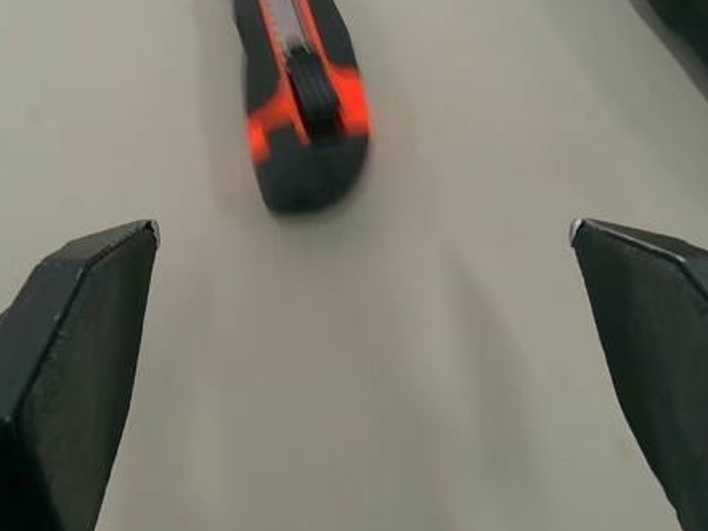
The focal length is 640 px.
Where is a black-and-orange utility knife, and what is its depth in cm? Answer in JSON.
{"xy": [307, 108], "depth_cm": 18.9}
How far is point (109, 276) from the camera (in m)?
0.081
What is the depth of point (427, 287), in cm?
18.0
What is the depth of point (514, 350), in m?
0.171
